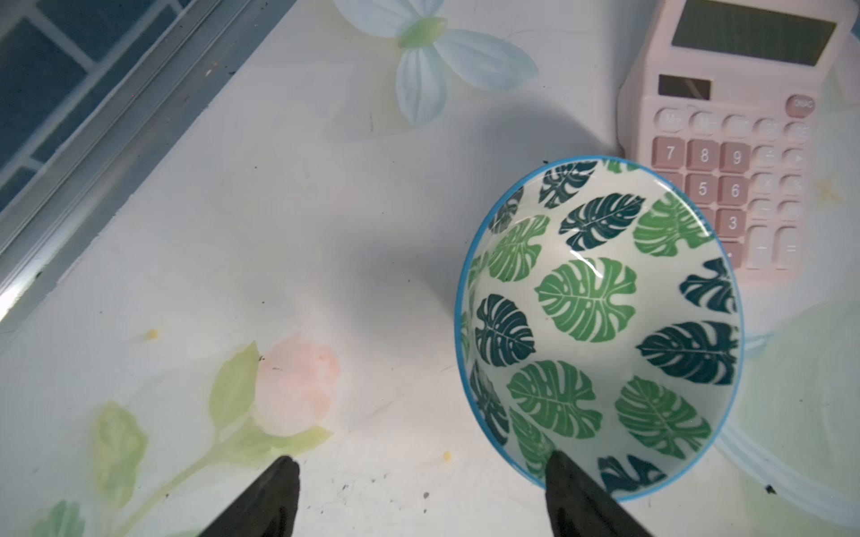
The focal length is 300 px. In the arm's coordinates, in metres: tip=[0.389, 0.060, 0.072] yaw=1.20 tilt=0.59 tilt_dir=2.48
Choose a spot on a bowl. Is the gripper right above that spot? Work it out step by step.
Bowl: at (600, 326)
Going straight down, the gripper lands at: (399, 403)
Error right in the picture ≈ 0.104 m
Error up in the picture ≈ 0.035 m
Picture right, in the arm's axes = (cos(yaw), sin(yaw)) = (cos(1.20), sin(1.20)) = (0.362, 0.932)
Picture up, in the arm's axes = (-sin(yaw), cos(yaw)) = (-0.932, 0.362)
Move = error right * picture right + error up * picture up = 0.104 * (0.362, 0.932) + 0.035 * (-0.932, 0.362) = (0.005, 0.110) m
Goal = tip + move = (0.389, 0.060) + (0.005, 0.110) = (0.394, 0.170) m
Length of the move = sqrt(0.005^2 + 0.110^2) = 0.110 m
Lined up (within 0.02 m)? 0.110 >= 0.02, so no
